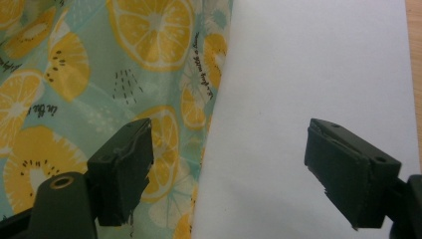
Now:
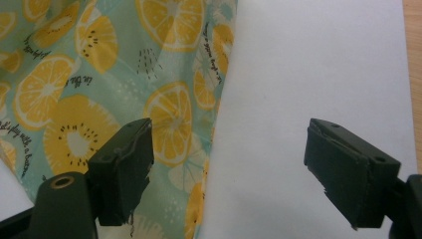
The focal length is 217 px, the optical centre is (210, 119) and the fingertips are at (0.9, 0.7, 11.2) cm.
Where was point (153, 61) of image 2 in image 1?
[132, 83]
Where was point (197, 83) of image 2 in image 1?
[185, 101]
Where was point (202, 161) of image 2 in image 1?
[190, 188]
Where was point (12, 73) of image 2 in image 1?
out of view
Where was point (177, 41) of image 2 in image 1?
[161, 59]
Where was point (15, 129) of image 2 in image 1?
out of view
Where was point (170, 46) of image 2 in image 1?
[152, 65]
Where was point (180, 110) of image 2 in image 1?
[164, 137]
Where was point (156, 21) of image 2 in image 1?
[136, 37]
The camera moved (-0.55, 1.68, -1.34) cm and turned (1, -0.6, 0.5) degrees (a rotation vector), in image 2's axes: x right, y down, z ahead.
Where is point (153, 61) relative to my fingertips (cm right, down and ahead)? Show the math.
Same point in image 1: (132, 83)
Lens distortion: small
Without the rotation = (132, 83) rotated by (-1, 0.6, -0.5) degrees = (134, 88)
Parallax in y = 88 - 61 = 27 px
Pixels from centre = 88 - 119 = -31 px
Depth = (focal length * move down - pixels from centre * move ahead) / parallax = (217 * 1.68 - (-31) * (-1.34)) / 27 = (364.56 - 41.54) / 27 = 323.02 / 27 = 12.0 cm
Right of the camera = (x - centre x) * depth / focal length = (153 - 210) * 12.0 / 217 = -3.2 cm
Down from the camera = (y - centre y) * depth / focal length = (61 - 119) * 12.0 / 217 = -3.2 cm
Offset = (right, down, depth) - fingertips = (-3.2, -3.2, 12.0) - (0.9, 0.7, 11.2) = (-4.1, -3.9, 0.8) cm
Would the fingertips close on that exact spot? no
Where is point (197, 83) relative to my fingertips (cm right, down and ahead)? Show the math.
Same point in image 1: (185, 101)
Lens distortion: small
Without the rotation = (185, 101) rotated by (-1, 0.6, -0.5) degrees = (187, 105)
Parallax in y = 105 - 83 = 22 px
Pixels from centre = 105 - 119 = -14 px
Depth = (focal length * move down - pixels from centre * move ahead) / parallax = (217 * 1.68 - (-14) * (-1.34)) / 22 = (364.56 - 18.76) / 22 = 345.8 / 22 = 15.7 cm
Right of the camera = (x - centre x) * depth / focal length = (197 - 210) * 15.7 / 217 = -0.9 cm
Down from the camera = (y - centre y) * depth / focal length = (83 - 119) * 15.7 / 217 = -2.6 cm
Offset = (right, down, depth) - fingertips = (-0.9, -2.6, 15.7) - (0.9, 0.7, 11.2) = (-1.8, -3.3, 4.5) cm
Would the fingertips close on that exact spot? no
